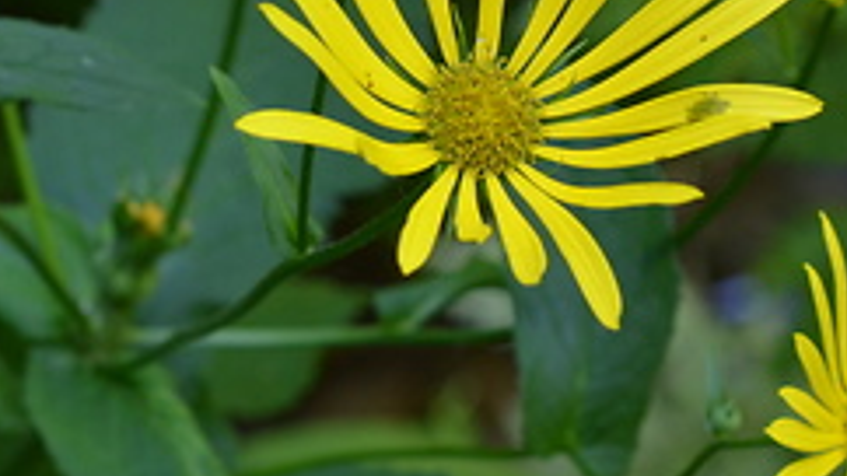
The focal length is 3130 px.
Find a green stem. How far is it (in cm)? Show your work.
Position in the image: (267, 288)
Edge pixels: (117, 372), (414, 194)
Size in pixels = √((414 − 117)² + (372 − 194)²) = 346 px
Physical size ≈ 3.3 cm
Distance = focal length × physical size / size in pixels = 3130 × 3.3 / 346 = 29.9 cm
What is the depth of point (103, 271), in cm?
36.9
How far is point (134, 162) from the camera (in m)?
0.397
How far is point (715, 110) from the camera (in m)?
0.295
